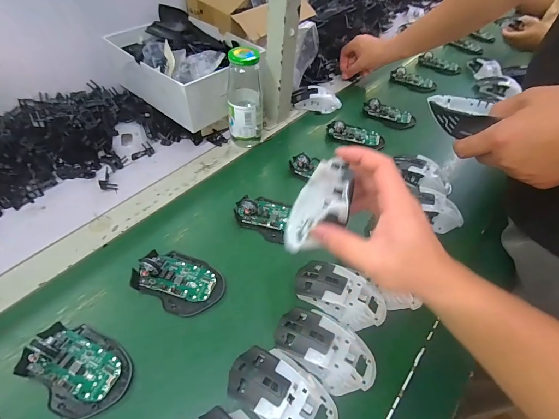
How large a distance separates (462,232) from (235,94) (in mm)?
447

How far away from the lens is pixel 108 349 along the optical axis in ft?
1.111

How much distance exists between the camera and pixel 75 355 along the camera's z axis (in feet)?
1.081

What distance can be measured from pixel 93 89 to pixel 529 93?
0.671m

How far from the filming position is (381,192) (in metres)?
0.265

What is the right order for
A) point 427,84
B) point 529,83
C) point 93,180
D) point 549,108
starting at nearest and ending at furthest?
1. point 549,108
2. point 529,83
3. point 93,180
4. point 427,84

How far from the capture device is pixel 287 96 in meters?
0.608

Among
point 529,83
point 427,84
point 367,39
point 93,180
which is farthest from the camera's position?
point 427,84

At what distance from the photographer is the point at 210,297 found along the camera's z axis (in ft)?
1.270

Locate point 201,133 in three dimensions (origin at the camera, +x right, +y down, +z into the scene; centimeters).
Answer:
(-15.0, -14.6, 58.7)

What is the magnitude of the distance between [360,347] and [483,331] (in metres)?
0.128

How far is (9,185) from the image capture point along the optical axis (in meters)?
0.467

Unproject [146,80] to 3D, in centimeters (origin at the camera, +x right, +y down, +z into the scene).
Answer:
(-23.1, -22.4, 53.3)

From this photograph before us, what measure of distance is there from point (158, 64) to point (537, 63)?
1.825 feet

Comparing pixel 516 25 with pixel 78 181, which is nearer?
pixel 78 181

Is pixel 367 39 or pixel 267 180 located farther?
pixel 367 39

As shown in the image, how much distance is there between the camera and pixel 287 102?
0.618m

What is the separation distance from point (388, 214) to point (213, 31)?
55.8cm

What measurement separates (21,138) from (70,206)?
0.137 m

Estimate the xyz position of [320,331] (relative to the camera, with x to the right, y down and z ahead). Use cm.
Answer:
(4.5, 13.5, 33.9)

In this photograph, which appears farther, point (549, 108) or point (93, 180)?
point (93, 180)

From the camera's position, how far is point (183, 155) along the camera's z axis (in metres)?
0.571

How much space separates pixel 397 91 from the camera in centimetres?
77.6
